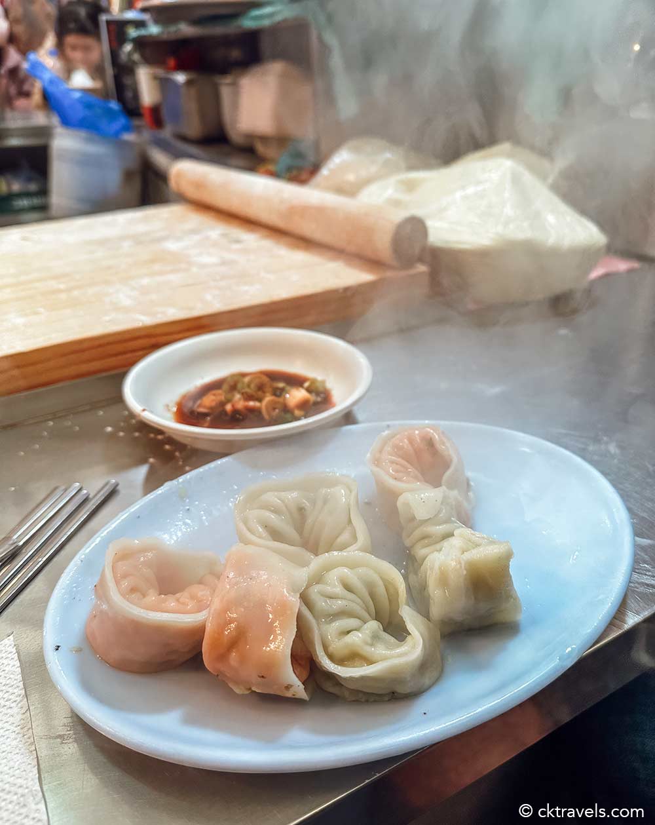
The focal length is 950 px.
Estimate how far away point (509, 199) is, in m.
0.665
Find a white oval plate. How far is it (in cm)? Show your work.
Position in the image: (333, 728)
Endpoints: (56, 687), (629, 538)
Size in pixels = √((629 - 56)² + (687 - 538)²) = 592 px
Physical size ≈ 24.6 cm
Depth = focal length · physical size / size in pixels = 950 · 24.6 / 592 = 39.5 cm
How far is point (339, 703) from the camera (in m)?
0.378
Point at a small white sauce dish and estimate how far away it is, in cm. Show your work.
Position in the image: (242, 356)
Endpoints: (123, 394), (368, 366)
Size in pixels = √((368 - 123)² + (394 - 366)²) = 247 px
Physical size ≈ 15.0 cm
Depth = focal length · physical size / size in pixels = 950 · 15.0 / 247 = 57.7 cm
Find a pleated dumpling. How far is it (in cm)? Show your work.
Position in the image: (258, 624)
Endpoints: (251, 546), (261, 691)
Size in pixels = √((261 - 251)² + (691 - 546)²) = 145 px
Physical size ≈ 5.9 cm
Depth = focal length · physical size / size in pixels = 950 · 5.9 / 145 = 38.7 cm
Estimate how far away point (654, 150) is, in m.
0.695
